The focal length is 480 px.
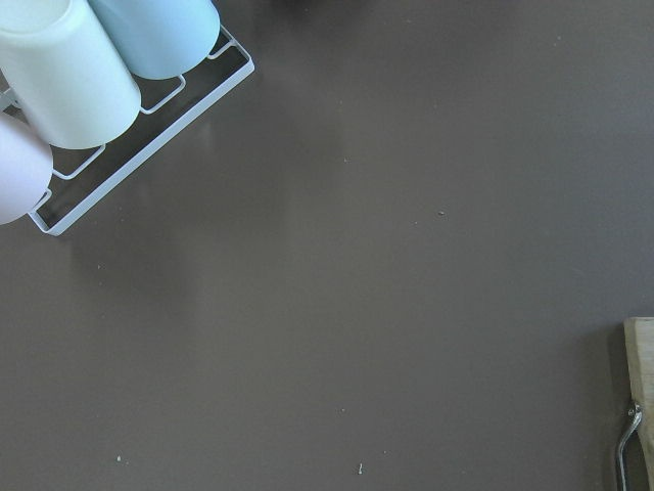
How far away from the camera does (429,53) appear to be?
1.321ft

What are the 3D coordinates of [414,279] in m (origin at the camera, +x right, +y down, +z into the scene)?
(0.068, 0.024, 0.370)

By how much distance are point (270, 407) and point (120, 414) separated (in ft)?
0.380

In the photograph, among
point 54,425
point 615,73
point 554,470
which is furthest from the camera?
point 615,73

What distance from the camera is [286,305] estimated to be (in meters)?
0.371

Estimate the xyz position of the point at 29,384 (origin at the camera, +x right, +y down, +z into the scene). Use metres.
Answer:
(-0.234, 0.106, 0.371)

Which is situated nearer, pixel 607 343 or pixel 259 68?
pixel 607 343

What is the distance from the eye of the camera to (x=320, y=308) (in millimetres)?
370

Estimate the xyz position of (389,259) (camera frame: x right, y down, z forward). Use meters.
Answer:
(0.049, 0.009, 0.374)

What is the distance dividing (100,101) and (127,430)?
24.0cm

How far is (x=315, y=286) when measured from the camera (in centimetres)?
37.3

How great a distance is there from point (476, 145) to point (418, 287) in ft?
0.414

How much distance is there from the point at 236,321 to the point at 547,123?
297 millimetres

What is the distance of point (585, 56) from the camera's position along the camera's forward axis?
396 millimetres

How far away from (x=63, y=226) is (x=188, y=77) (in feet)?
0.528

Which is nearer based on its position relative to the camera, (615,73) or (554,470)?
(554,470)

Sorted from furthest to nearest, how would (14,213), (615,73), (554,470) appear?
1. (615,73)
2. (554,470)
3. (14,213)

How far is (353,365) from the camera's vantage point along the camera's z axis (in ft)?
1.184

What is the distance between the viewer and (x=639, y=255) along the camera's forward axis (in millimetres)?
365

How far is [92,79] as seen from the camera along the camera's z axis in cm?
26.6

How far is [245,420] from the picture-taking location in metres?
0.358

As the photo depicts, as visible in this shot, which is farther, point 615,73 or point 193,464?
point 615,73

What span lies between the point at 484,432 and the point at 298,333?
0.155 metres
